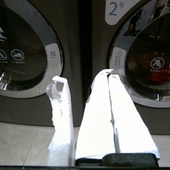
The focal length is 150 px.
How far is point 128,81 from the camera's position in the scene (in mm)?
693

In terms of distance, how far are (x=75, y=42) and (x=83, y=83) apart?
24.3 cm

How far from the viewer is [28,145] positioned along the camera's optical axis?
0.998 metres

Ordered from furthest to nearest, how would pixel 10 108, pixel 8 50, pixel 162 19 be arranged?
pixel 10 108
pixel 8 50
pixel 162 19

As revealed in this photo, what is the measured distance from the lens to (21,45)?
65.6cm

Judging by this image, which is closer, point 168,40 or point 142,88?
point 168,40

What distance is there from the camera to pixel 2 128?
110.1 cm

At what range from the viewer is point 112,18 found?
0.517 metres

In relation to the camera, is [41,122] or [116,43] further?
[41,122]

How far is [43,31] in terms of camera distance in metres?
0.592

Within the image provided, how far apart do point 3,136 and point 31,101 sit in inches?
15.50

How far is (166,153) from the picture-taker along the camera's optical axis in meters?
0.899

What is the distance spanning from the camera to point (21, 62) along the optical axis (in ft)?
2.352

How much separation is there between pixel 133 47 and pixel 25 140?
0.883 meters

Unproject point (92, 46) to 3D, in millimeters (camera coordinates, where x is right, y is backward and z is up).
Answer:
(28, -669, 168)

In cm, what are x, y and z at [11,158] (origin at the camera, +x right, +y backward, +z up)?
(-44.4, -94.6, -44.6)

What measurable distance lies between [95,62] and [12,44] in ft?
1.170

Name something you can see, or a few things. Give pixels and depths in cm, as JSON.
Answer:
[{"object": "clothes", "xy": [158, 75], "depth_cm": 67.1}]
